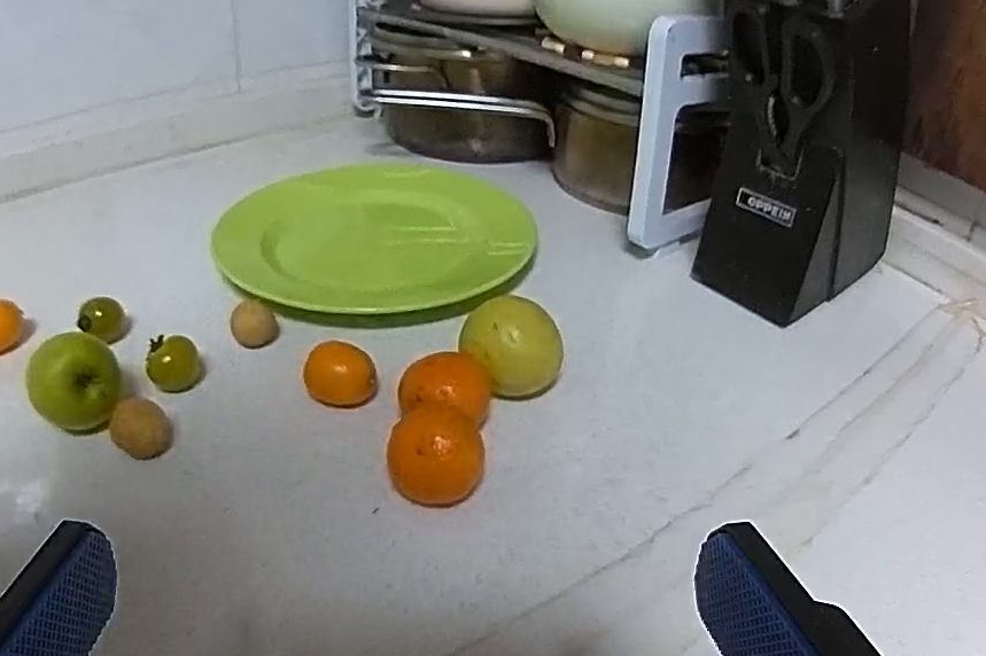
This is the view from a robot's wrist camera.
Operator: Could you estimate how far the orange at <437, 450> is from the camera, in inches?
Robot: It's roughly 11.1 in from the lens.
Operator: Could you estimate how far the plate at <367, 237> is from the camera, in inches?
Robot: It's roughly 19.7 in from the lens.
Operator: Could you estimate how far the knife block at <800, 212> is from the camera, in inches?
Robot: It's roughly 14.8 in from the lens.
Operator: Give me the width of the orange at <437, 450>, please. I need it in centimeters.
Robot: 4.0 cm
